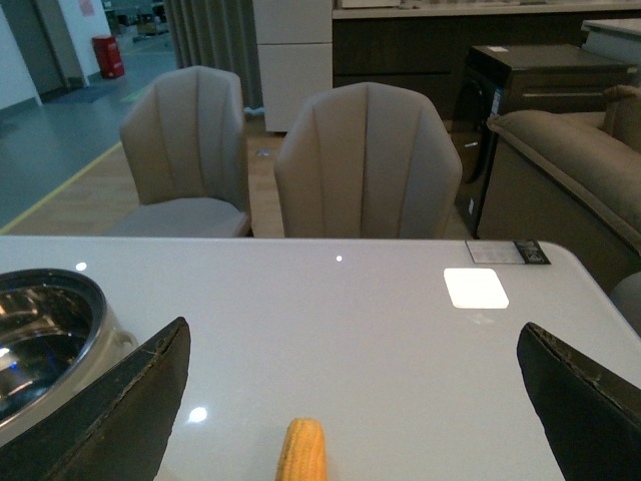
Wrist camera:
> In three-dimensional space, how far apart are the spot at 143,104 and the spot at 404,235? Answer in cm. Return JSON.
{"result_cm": 97.7}
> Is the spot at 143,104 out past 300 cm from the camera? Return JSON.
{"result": false}
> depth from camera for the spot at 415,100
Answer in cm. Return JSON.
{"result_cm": 101.5}
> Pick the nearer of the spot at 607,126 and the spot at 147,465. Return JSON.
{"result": "spot at 147,465"}
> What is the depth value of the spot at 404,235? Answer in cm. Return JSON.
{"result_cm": 114.9}
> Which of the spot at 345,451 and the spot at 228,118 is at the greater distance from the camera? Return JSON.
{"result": "spot at 228,118"}
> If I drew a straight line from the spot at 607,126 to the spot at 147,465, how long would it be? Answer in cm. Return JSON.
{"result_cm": 183.3}
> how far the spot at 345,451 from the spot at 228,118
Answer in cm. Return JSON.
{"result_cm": 112.5}
